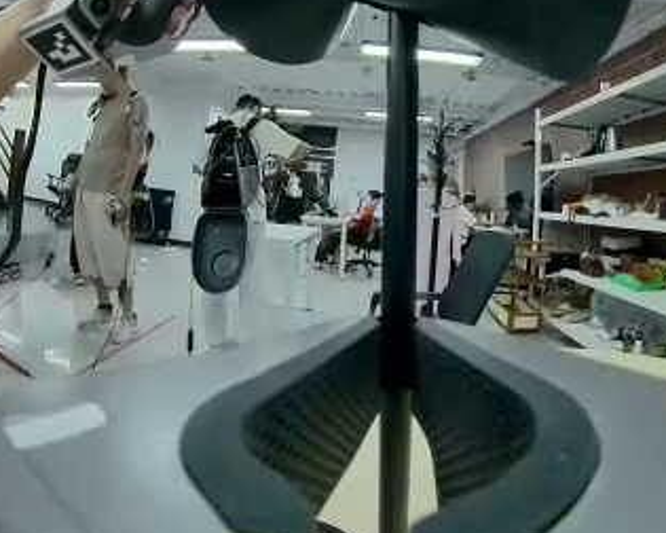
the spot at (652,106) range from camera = 1.349 m
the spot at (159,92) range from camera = 4.448 m
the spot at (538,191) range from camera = 2.384 m
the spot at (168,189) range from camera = 4.819 m
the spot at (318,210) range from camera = 4.168 m
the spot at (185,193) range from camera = 4.802 m
